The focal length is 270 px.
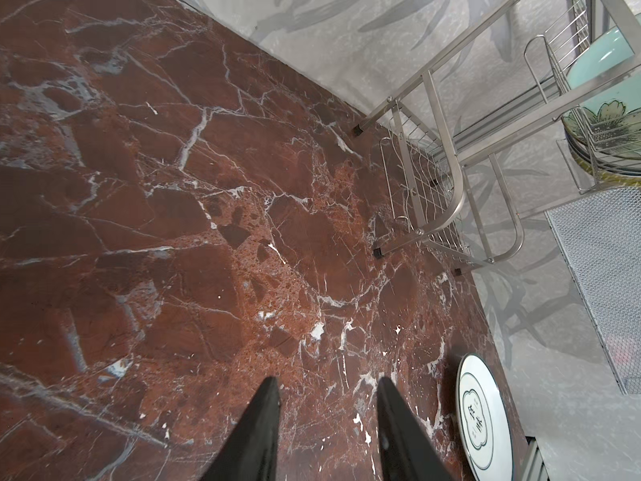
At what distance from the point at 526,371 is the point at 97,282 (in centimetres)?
84.8

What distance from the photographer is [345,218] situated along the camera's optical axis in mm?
398

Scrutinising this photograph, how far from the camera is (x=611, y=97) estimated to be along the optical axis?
1.158 feet

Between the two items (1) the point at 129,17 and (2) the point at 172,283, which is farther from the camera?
(1) the point at 129,17

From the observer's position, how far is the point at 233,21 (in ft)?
1.260

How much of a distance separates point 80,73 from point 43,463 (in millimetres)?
248

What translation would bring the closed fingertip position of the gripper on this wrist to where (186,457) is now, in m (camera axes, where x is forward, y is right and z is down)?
(0.096, -0.095, 0.089)

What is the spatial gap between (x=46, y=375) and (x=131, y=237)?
8.9 cm

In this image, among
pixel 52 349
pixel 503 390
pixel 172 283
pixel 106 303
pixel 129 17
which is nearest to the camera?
pixel 52 349

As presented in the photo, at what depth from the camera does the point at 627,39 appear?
240 millimetres

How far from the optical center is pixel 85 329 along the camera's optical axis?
17.7cm

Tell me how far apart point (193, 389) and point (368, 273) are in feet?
0.843

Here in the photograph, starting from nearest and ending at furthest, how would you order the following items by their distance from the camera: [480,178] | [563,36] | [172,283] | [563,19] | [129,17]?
[172,283], [129,17], [563,19], [563,36], [480,178]

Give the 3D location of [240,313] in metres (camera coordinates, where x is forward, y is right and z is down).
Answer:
(0.247, -0.071, 0.061)

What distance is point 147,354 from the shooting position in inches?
7.62

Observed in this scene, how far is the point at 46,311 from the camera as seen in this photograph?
16.9 cm

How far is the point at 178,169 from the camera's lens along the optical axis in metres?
0.251

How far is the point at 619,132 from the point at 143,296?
1.880ft

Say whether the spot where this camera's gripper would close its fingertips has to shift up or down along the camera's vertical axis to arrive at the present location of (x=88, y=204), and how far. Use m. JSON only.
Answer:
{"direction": "up", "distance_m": 0.075}

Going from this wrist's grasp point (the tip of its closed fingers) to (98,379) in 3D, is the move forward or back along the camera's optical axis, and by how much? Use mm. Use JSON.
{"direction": "forward", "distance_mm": 80}

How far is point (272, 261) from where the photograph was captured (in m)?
0.287

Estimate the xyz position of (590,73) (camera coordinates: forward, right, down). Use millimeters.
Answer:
(342, 362, -208)

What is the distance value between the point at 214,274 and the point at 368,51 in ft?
1.467

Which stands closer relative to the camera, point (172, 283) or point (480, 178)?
point (172, 283)

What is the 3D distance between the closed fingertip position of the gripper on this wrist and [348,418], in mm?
235

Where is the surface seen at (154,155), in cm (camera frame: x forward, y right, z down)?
(24.0, -14.3, -6.9)

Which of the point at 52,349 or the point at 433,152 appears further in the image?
the point at 433,152
